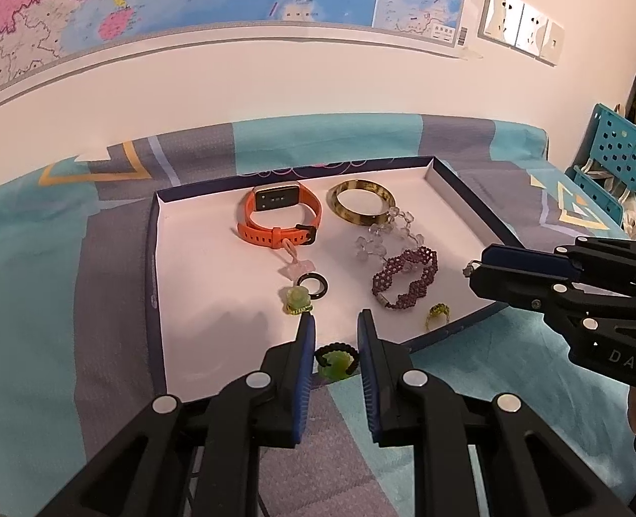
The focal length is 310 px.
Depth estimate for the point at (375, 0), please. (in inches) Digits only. 9.9
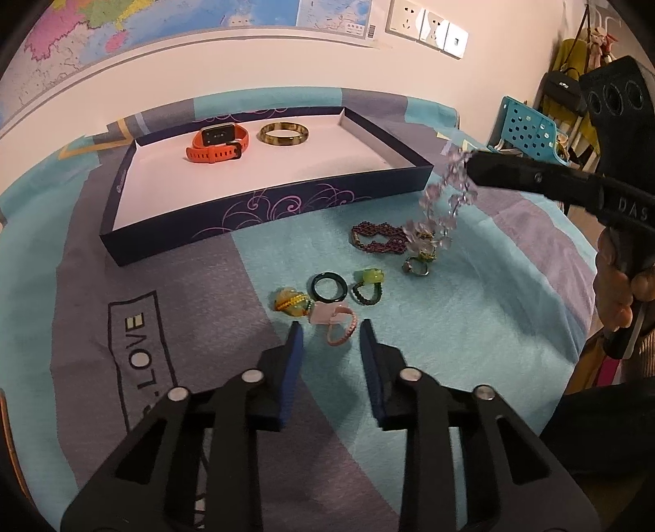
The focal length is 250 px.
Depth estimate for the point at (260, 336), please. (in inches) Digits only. 5.1
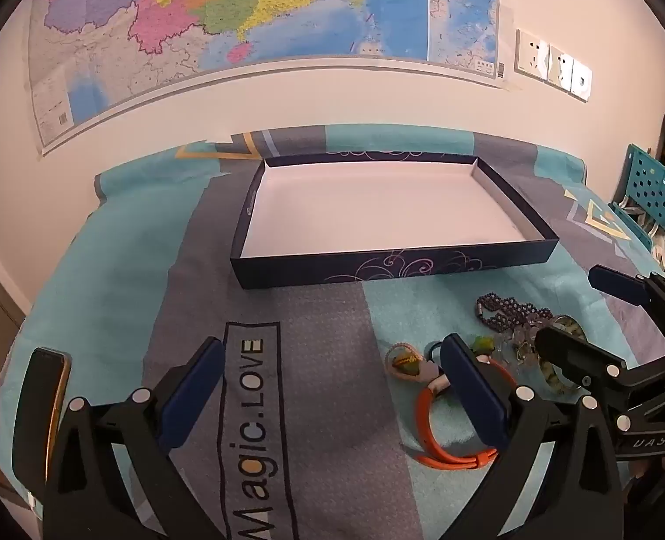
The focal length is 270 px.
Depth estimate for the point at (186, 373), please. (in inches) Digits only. 3.0
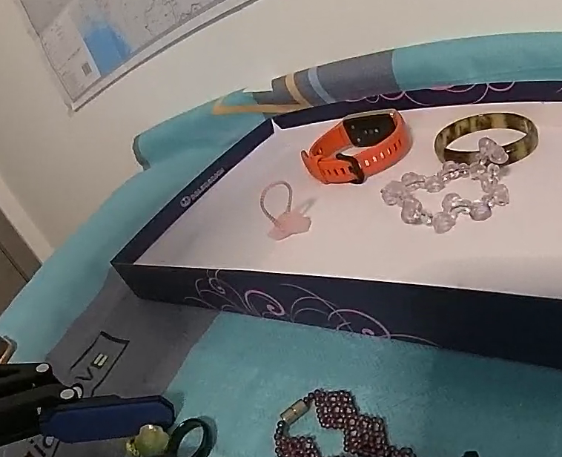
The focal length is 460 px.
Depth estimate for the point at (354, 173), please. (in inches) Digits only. 10.8
